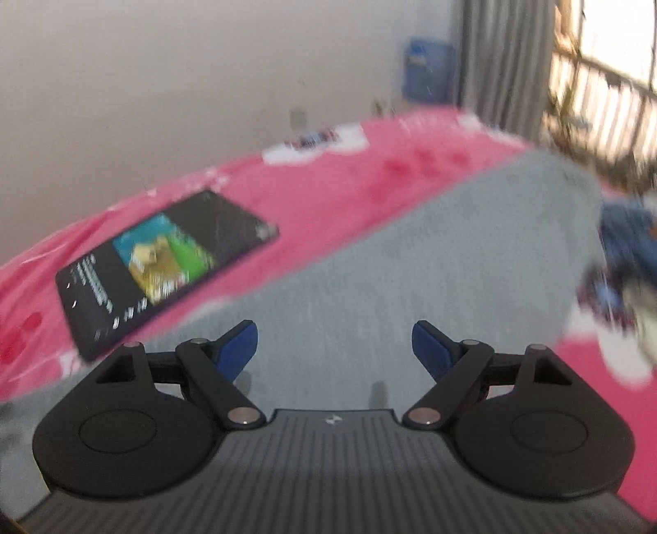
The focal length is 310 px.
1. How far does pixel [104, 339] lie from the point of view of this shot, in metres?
0.187
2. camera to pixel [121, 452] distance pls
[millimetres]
40
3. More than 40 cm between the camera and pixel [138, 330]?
No
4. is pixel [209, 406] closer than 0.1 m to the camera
Yes
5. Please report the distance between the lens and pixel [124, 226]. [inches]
11.8
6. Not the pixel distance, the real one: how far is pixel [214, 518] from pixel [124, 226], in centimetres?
36.6
